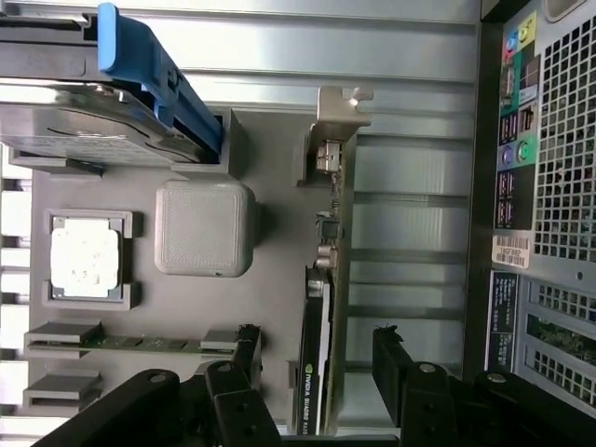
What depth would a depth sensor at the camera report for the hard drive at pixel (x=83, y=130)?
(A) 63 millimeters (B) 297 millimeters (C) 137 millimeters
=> C
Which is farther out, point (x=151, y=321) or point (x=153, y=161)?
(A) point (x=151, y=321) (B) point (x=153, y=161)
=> A
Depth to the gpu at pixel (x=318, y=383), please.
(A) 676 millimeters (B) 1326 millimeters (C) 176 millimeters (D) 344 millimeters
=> C
